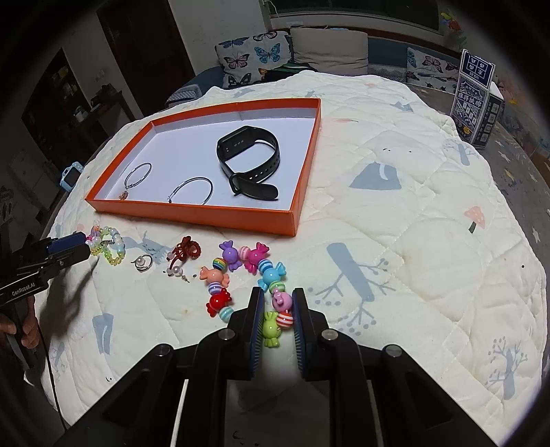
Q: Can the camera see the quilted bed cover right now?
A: Yes.
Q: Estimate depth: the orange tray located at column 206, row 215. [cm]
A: 15.4 cm.
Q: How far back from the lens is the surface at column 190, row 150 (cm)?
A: 24.9 cm.
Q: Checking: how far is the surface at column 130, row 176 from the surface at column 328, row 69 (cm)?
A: 165.2 cm.
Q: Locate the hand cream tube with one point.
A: Not in view.
